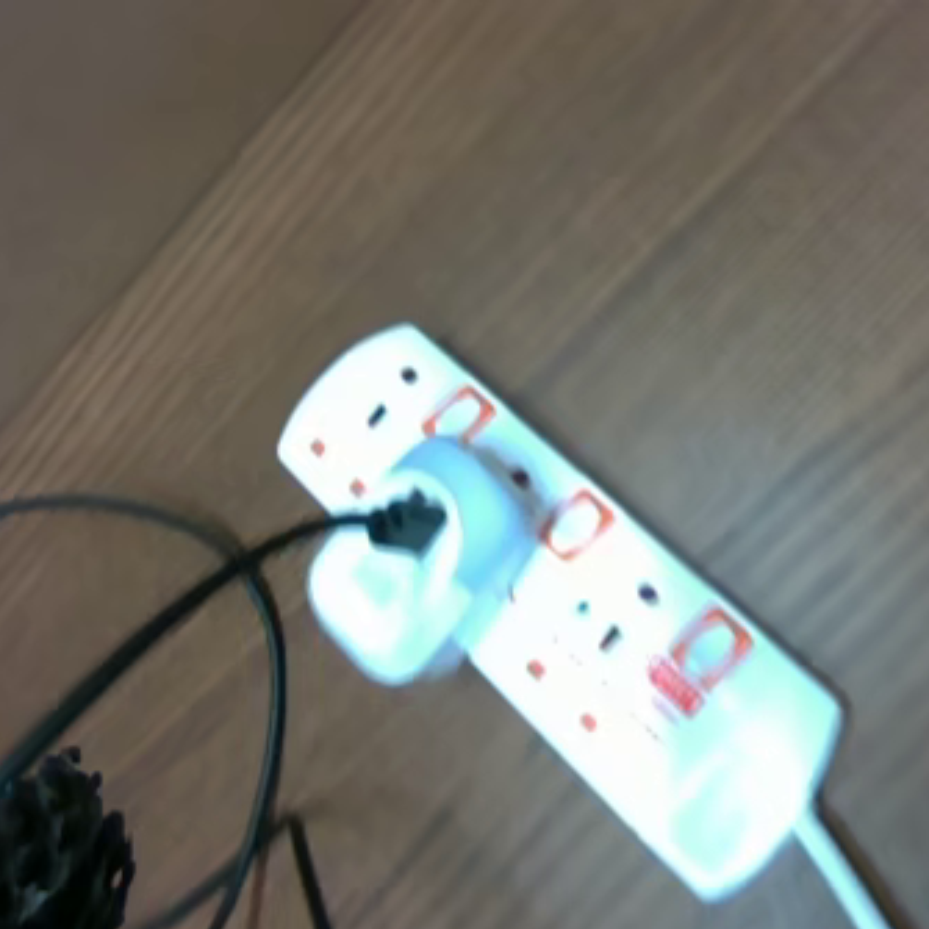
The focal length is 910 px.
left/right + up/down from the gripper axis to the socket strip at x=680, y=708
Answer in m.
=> You'd move 0.03 metres to the right and 0.09 metres down.
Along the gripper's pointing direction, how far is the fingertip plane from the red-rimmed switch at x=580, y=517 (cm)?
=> I'd say 18 centimetres.
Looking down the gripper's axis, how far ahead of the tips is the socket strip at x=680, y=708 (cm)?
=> It's 13 centimetres.
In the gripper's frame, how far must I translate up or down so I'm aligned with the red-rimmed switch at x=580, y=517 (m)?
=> Move 0.05 metres down.
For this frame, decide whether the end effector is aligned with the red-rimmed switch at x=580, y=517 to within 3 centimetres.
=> No
